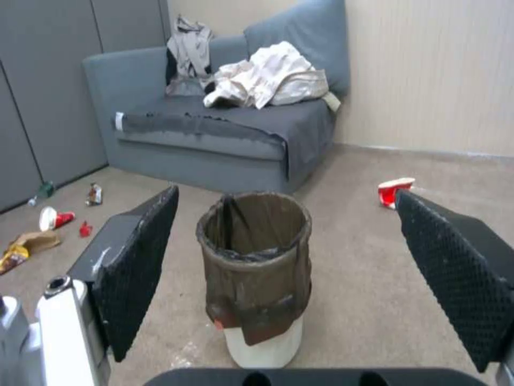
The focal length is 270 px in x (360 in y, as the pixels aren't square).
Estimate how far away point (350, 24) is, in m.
1.516
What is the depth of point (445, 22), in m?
1.313
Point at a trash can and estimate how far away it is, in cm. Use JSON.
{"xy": [252, 235], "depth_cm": 72.0}
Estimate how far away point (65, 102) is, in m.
1.664
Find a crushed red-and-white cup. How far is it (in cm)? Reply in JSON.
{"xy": [388, 189], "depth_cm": 107.3}
